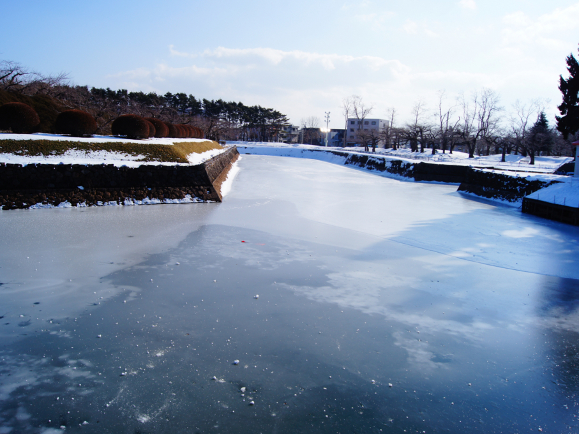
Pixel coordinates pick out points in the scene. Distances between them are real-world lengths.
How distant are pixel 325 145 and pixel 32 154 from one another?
6997 centimetres

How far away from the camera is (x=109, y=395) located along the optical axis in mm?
3141

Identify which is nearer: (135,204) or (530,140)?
(135,204)

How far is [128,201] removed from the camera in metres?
12.2

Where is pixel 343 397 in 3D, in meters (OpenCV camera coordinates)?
(0.48, 1.62, 3.30)

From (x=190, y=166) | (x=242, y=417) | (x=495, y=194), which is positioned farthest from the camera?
(x=495, y=194)

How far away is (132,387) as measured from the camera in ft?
10.7

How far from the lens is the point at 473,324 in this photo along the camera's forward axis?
15.9 ft

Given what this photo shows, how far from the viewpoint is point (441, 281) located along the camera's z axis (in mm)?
6302

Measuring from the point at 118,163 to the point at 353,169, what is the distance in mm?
22713

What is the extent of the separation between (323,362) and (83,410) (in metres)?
2.21

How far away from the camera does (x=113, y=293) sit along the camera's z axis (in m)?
5.23

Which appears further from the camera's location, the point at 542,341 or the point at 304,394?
the point at 542,341

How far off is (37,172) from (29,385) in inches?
403

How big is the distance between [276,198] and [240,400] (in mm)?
11299

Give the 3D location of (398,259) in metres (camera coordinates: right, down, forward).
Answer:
(2.19, 0.85, 7.44)

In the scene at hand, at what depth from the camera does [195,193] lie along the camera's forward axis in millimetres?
13147

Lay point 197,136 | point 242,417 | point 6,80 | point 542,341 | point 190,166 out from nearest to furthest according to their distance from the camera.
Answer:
point 242,417
point 542,341
point 190,166
point 6,80
point 197,136

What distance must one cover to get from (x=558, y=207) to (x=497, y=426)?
12628 mm

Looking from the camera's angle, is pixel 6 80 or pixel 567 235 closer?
pixel 567 235

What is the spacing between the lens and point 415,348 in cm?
417

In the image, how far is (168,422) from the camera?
2.88 m

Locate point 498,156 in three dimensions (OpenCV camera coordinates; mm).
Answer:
(23806, -6879, 42349)
